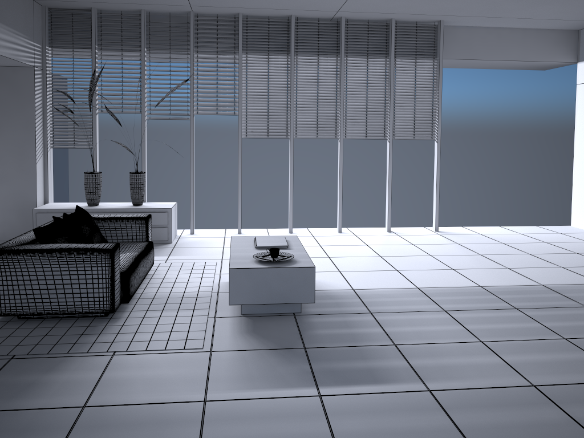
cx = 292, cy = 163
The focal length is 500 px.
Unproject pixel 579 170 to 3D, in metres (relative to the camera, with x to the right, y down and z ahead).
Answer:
(4.43, 0.12, 7.75)

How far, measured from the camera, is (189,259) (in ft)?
18.3

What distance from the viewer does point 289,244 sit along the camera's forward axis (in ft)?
15.0

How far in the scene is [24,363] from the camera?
3017mm

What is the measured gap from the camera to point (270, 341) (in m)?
3.37

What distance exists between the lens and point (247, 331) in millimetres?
3544

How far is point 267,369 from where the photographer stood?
2968mm

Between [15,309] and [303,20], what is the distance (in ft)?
16.9

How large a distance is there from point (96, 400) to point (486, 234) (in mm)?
5940

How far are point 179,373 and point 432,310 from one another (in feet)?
6.82

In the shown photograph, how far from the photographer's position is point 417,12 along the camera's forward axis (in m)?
6.79

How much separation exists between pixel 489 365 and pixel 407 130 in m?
4.67

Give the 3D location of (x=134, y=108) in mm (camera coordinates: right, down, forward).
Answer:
(-2163, -757, 6919)

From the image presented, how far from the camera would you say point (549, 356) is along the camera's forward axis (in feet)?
10.4

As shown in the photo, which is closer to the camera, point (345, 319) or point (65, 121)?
point (345, 319)

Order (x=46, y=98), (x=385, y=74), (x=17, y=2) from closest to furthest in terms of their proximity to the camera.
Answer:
(x=17, y=2)
(x=46, y=98)
(x=385, y=74)

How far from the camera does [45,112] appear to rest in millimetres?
6682

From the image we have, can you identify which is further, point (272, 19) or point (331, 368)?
point (272, 19)

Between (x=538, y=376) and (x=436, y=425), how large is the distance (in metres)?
0.89

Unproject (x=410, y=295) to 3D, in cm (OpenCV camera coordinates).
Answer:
(103, 115, 437)

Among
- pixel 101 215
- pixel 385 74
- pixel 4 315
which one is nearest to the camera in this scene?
pixel 4 315

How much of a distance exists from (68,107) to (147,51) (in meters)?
1.32

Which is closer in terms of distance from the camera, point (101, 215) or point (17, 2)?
point (101, 215)
